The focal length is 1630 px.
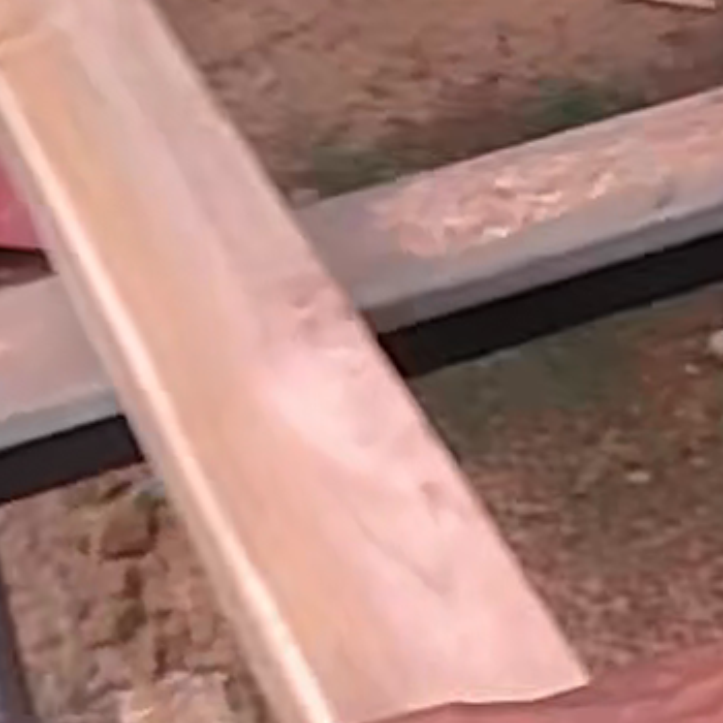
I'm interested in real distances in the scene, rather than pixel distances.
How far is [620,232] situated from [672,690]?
0.40m

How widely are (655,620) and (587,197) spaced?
83.1 cm

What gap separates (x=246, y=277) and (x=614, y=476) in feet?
3.66

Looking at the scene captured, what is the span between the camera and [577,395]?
1.71 m

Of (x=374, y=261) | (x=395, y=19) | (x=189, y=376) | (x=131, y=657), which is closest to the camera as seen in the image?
(x=189, y=376)

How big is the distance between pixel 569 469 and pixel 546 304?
2.906 feet

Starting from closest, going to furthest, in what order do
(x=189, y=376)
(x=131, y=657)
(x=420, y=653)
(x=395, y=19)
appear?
(x=420, y=653), (x=189, y=376), (x=131, y=657), (x=395, y=19)

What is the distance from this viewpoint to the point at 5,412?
0.73 meters

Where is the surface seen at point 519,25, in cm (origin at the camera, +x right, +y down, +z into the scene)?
(21.7, -45.8, 224.6)

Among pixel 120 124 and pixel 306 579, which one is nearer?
pixel 306 579

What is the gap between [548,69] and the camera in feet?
7.30

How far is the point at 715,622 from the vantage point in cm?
151.9

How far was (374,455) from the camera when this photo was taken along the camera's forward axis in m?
0.53

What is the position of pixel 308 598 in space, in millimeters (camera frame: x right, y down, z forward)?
(-15, 70, 482)

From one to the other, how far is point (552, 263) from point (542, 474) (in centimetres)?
91.4

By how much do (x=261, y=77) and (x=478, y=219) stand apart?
1.45m

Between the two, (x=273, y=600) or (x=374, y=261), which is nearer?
(x=273, y=600)

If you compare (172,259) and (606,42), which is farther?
(606,42)

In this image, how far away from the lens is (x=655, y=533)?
1600mm

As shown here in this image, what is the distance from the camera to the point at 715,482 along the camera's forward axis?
163.5 cm

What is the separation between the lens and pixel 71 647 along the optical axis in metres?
1.51

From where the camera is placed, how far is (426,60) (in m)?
2.13

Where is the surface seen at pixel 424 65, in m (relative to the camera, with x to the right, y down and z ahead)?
(0.083, -0.382, 2.132)
